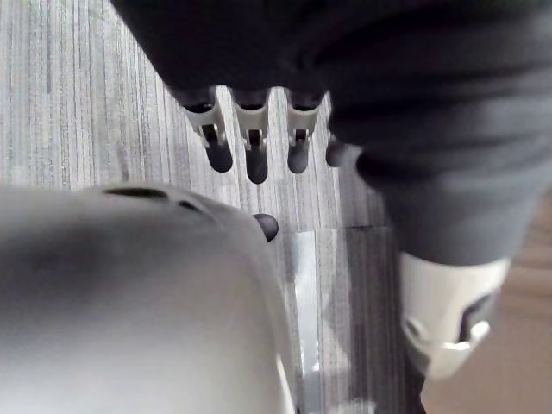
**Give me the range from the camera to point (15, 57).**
about 47.1 cm

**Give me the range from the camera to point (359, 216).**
about 58.8 cm

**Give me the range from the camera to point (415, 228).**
about 6.7 cm

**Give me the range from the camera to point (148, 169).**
about 50.6 cm

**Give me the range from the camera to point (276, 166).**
about 56.8 cm

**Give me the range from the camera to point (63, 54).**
about 48.6 cm

